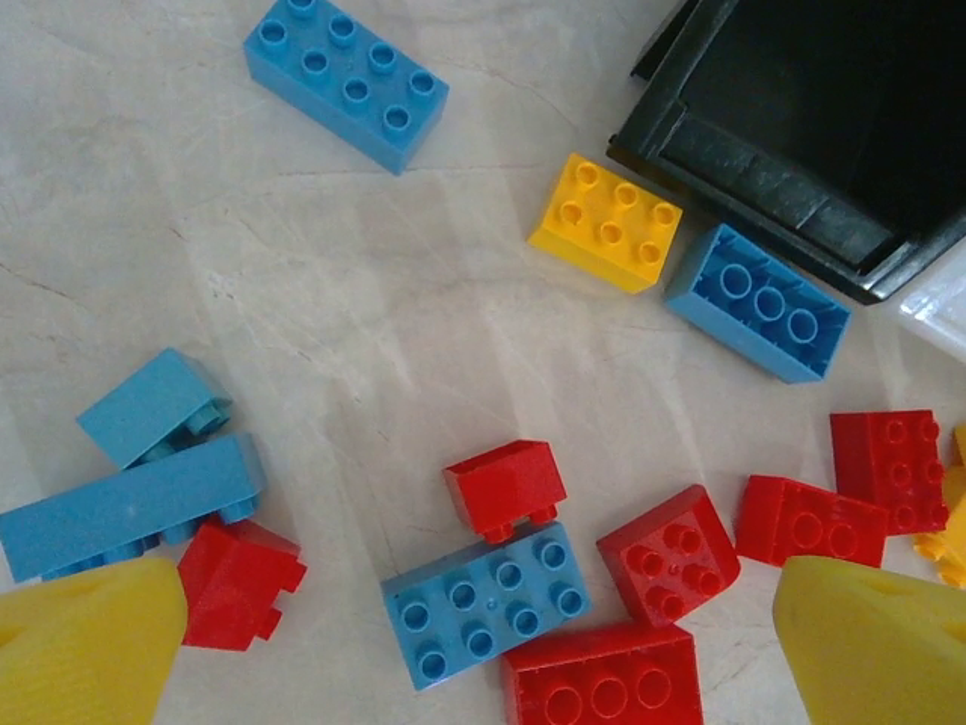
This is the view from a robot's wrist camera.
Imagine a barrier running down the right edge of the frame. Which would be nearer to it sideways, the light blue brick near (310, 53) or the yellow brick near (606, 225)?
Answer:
The yellow brick
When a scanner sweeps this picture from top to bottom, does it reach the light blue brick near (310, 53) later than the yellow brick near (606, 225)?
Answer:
No
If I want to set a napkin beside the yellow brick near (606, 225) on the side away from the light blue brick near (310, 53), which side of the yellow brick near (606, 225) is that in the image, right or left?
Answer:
Right
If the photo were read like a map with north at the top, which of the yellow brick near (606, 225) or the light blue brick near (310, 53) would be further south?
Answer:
The yellow brick
